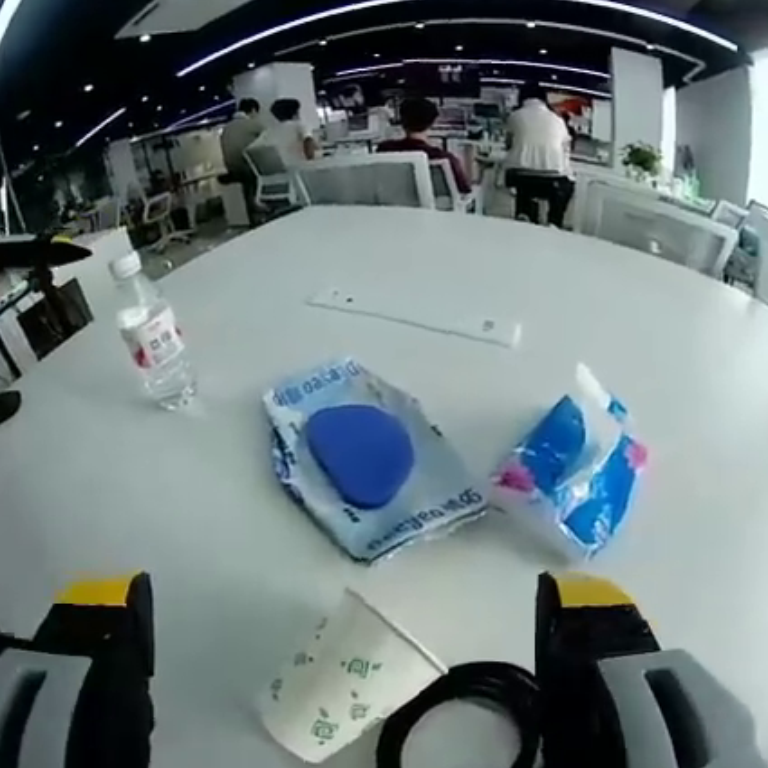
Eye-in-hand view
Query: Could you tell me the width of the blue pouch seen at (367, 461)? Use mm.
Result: 77 mm.
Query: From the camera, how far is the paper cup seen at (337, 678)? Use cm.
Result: 14.0 cm.
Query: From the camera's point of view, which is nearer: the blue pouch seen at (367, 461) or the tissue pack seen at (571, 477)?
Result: The tissue pack.
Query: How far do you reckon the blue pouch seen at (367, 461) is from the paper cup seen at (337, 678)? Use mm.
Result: 183 mm.
